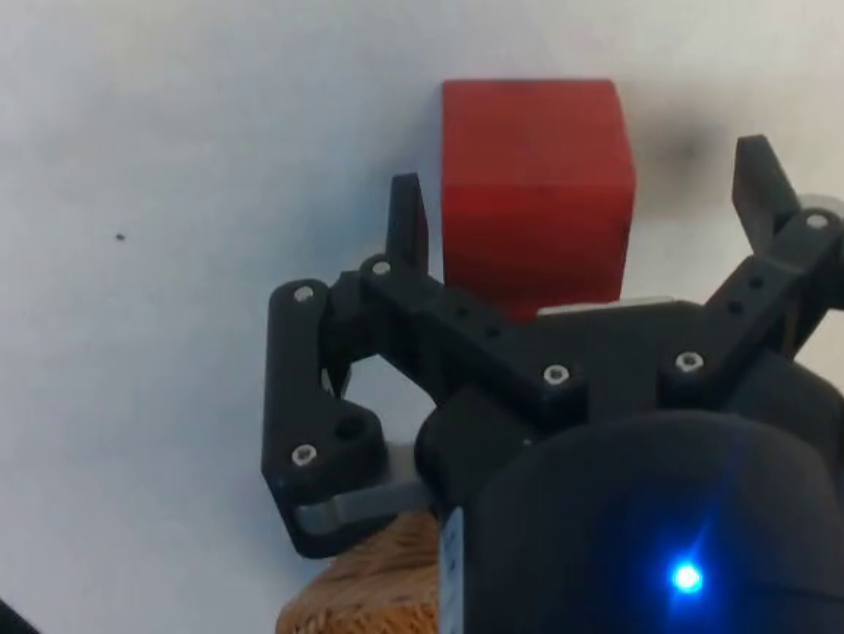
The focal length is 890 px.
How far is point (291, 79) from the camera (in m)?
0.25
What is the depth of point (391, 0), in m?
0.23
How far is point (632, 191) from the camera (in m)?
0.21
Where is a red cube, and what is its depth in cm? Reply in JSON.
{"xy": [537, 164], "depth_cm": 21.6}
